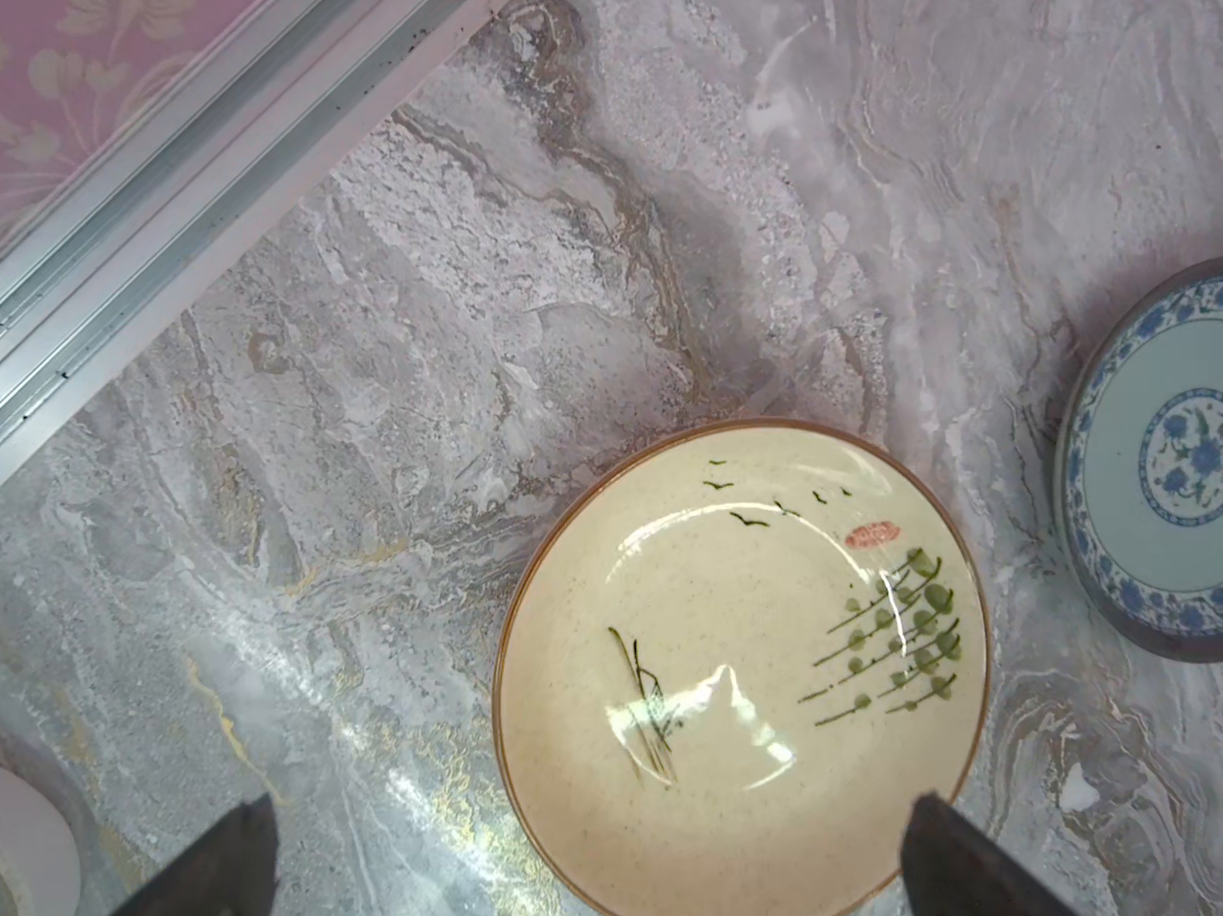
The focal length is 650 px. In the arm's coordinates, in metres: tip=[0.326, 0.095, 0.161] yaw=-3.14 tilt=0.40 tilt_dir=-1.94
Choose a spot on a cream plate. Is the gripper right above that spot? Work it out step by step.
Cream plate: pixel (741, 674)
Where the gripper would land: (534, 596)
Gap right in the image ≈ 0.080 m
Gap up in the image ≈ -0.039 m
Image right, in the arm's axes = (cos(yaw), sin(yaw)) = (cos(-3.14), sin(-3.14)) = (-1.000, -0.002)
Image up, in the arm's axes = (-sin(yaw), cos(yaw)) = (0.002, -1.000)
Move = gap right * image right + gap up * image up = 0.080 * (-1.000, -0.002) + (-0.039) * (0.002, -1.000) = (-0.080, 0.039) m
New position = tip + move = (0.326, 0.095) + (-0.080, 0.039) = (0.246, 0.134) m
Length of the move = sqrt((-0.080)^2 + 0.039^2) = 0.089 m
Lined up (within 0.02 m)? 0.089 >= 0.02, so no
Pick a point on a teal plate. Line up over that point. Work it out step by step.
Teal plate: pixel (1221, 478)
Where the gripper would land: (534, 596)
Gap right in the image ≈ 0.292 m
Gap up in the image ≈ 0.028 m
Image right, in the arm's axes = (cos(yaw), sin(yaw)) = (cos(-3.14), sin(-3.14)) = (-1.000, -0.002)
Image up, in the arm's axes = (-sin(yaw), cos(yaw)) = (0.002, -1.000)
Move = gap right * image right + gap up * image up = 0.292 * (-1.000, -0.002) + 0.028 * (0.002, -1.000) = (-0.292, -0.029) m
New position = tip + move = (0.326, 0.095) + (-0.292, -0.029) = (0.034, 0.066) m
Length of the move = sqrt((-0.292)^2 + (-0.029)^2) = 0.293 m
Lined up before moving (within 0.02 m)? 0.293 >= 0.02, so no
